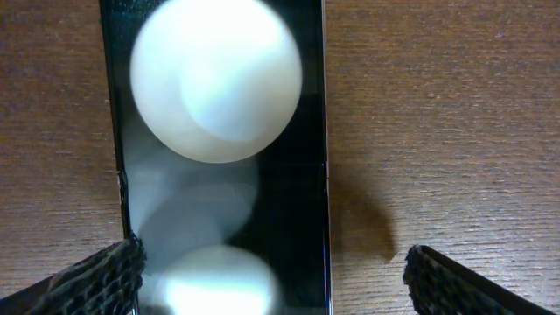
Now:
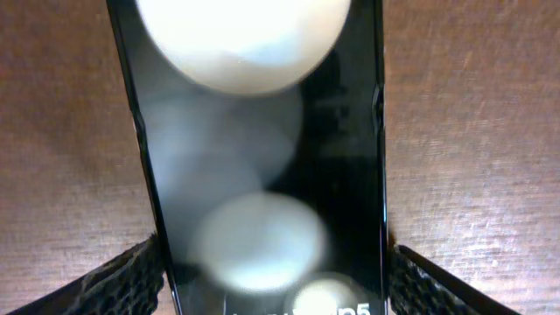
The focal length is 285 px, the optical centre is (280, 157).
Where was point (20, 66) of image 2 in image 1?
[41, 138]
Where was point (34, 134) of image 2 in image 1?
[44, 193]
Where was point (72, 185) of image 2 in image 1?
[70, 238]
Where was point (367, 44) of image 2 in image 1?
[319, 129]
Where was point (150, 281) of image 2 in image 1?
on the gripper
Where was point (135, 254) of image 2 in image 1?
on the gripper
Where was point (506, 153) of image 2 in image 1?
[443, 218]
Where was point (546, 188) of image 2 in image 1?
[481, 249]
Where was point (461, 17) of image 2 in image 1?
[397, 108]
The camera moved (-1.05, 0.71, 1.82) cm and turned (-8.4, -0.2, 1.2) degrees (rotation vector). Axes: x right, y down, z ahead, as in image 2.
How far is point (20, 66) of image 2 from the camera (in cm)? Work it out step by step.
Same point in image 1: (41, 138)
Lens distortion: small
Without the rotation = (41, 138) rotated by (8.4, 0.2, -1.2) degrees = (37, 101)
Disparity in y = 101 - 66 = 35 px
Pixels from centre = 101 - 157 = -56 px
Depth = (focal length * move down - pixels from centre * move ahead) / disparity = (285 * 0.71 - (-56) * 1.82) / 35 = (202.35 - (-101.92)) / 35 = 304.27 / 35 = 8.7 cm
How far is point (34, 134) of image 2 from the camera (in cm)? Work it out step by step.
Same point in image 1: (44, 193)
Lens distortion: small
Without the rotation = (44, 193) rotated by (8.4, 0.2, -1.2) degrees = (48, 156)
Disparity in y = 156 - 134 = 22 px
Pixels from centre = 156 - 157 = -1 px
Depth = (focal length * move down - pixels from centre * move ahead) / disparity = (285 * 0.71 - (-1) * 1.82) / 22 = (202.35 - (-1.82)) / 22 = 204.17 / 22 = 9.3 cm
